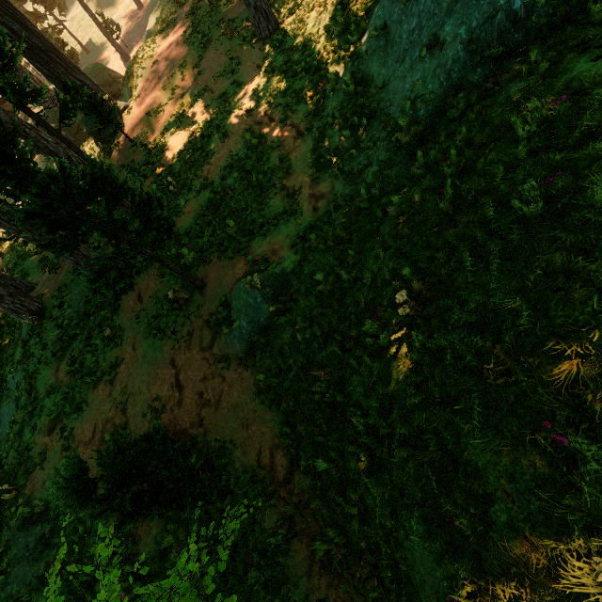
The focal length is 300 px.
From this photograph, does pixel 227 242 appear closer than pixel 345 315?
No

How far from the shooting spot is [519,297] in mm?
3086

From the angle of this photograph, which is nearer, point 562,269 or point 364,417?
point 562,269

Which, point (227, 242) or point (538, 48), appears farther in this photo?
point (227, 242)

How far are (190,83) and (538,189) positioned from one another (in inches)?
815

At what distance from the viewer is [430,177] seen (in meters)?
5.87

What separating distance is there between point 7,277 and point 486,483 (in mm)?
19722

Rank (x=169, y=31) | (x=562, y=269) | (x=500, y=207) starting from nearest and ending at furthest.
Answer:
1. (x=562, y=269)
2. (x=500, y=207)
3. (x=169, y=31)

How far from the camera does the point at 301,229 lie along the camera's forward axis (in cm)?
865

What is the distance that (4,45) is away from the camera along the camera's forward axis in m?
13.2

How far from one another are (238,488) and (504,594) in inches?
227

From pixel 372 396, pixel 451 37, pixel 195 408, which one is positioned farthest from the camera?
pixel 195 408

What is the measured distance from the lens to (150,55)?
69.1 ft

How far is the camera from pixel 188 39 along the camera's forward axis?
1936 cm

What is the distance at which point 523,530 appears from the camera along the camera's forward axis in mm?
2594

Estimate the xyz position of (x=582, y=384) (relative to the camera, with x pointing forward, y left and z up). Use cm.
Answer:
(241, -226, -67)

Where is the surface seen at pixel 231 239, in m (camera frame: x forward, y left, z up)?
(10.27, 2.36, 2.10)

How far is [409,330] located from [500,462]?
2.00 m

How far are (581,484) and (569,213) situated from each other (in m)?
2.45

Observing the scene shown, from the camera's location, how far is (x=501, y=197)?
3945 millimetres

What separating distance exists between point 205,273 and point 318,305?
4.73m

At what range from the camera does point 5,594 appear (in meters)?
7.87

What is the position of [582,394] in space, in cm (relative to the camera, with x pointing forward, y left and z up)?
(239, -224, -74)
